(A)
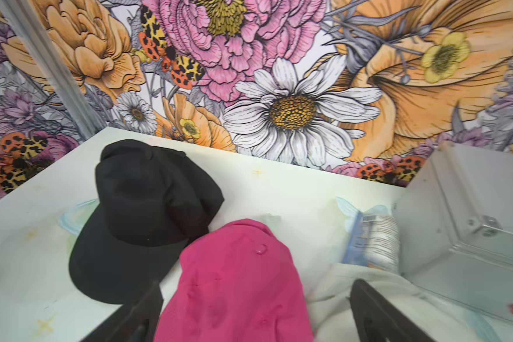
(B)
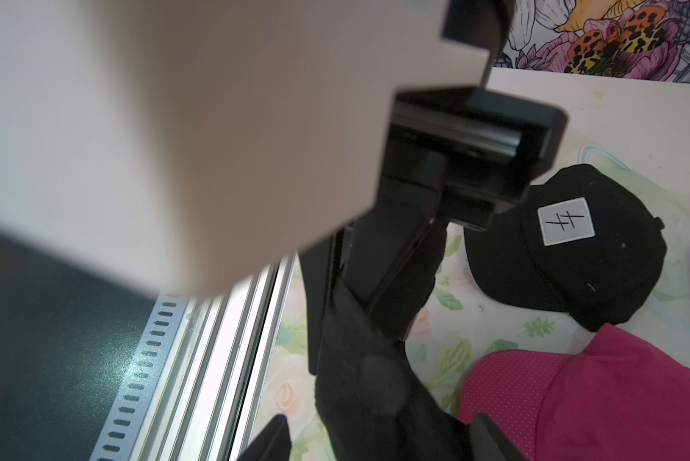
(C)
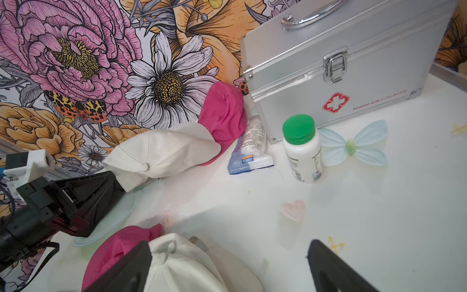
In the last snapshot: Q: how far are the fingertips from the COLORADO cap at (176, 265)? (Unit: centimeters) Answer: 14.0 cm
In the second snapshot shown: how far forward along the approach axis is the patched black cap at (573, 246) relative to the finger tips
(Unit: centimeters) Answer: 22.8 cm
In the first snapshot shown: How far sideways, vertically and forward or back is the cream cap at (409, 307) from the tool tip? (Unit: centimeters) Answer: 14.9 cm right; 10.3 cm down; 5.5 cm forward
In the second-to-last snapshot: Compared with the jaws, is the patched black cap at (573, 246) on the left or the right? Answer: right
